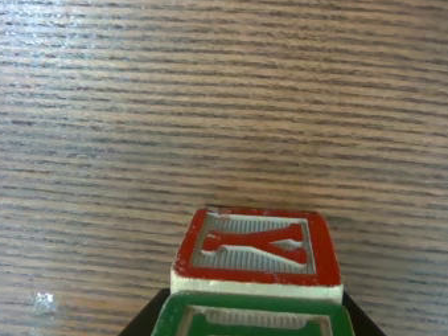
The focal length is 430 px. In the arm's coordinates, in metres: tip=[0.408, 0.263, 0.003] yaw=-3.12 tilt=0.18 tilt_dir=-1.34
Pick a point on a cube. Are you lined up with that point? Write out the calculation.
Cube: at (254, 252)
Going straight down, the gripper lands at: (253, 276)
Gap right in the image: about 0.000 m
Gap up in the image: about 0.018 m
Image right, in the arm's axes = (cos(yaw), sin(yaw)) = (cos(-3.12), sin(-3.12)) = (-1.000, -0.022)
Image up, in the arm's axes = (-sin(yaw), cos(yaw)) = (0.022, -1.000)
Move = gap right * image right + gap up * image up = 0.000 * (-1.000, -0.022) + 0.018 * (0.022, -1.000) = (0.000, -0.018) m
Target = tip + move = (0.408, 0.263) + (0.000, -0.018) = (0.408, 0.245) m
Distance to move = sqrt(0.000^2 + (-0.018)^2) = 0.018 m
Lined up (within 0.02 m)? 0.018 < 0.02, so yes
